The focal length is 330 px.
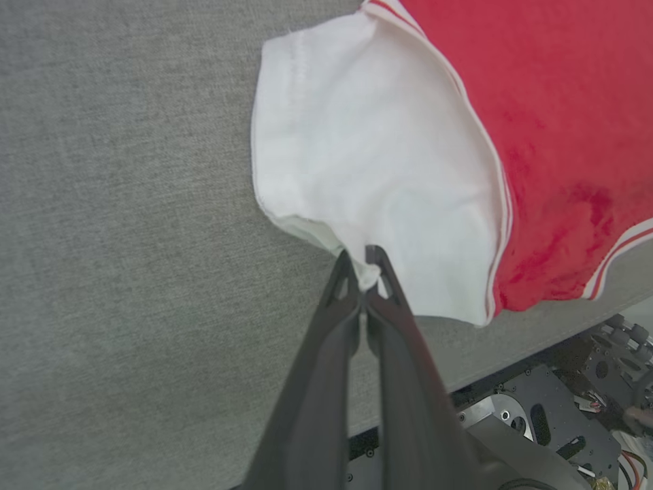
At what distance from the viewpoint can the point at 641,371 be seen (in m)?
0.402

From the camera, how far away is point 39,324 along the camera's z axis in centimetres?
11.8

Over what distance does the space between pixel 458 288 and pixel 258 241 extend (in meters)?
0.092

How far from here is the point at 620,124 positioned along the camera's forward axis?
0.555 feet

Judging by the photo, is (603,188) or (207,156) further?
(603,188)

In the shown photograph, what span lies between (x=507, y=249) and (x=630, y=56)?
0.483 ft

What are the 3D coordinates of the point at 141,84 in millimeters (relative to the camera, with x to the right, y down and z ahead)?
(-67, -58, 120)

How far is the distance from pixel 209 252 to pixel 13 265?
63 mm

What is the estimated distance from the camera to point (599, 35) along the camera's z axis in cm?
16.5

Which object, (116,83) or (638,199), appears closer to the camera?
(116,83)

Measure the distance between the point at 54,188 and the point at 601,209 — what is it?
0.814 ft

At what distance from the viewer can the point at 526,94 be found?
154mm

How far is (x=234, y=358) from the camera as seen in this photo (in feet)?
0.453

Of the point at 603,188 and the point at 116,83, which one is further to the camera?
the point at 603,188

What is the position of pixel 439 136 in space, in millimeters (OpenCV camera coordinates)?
(50, -48, 143)

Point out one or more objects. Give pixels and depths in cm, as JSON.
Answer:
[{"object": "shirt", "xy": [596, 102], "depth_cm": 16.6}, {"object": "table", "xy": [86, 239], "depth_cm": 12.0}, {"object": "sleeve", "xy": [364, 135], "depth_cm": 13.8}]

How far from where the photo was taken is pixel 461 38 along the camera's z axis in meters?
0.144

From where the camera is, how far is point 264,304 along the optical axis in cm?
13.8
